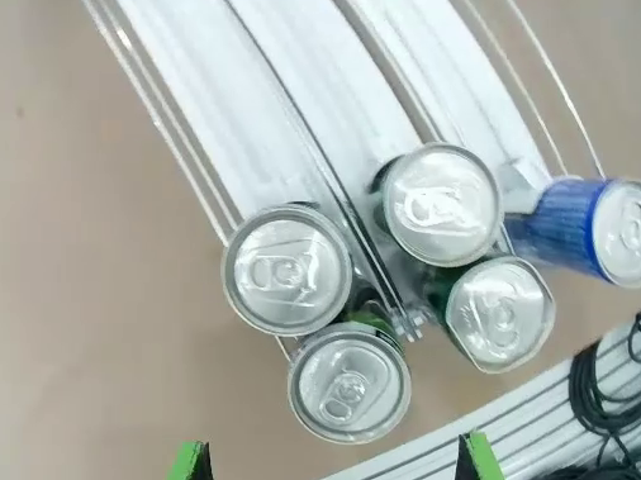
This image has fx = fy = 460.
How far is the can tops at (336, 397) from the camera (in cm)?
20.7
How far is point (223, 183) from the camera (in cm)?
32.2
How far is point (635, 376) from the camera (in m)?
0.441
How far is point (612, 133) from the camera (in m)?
0.272
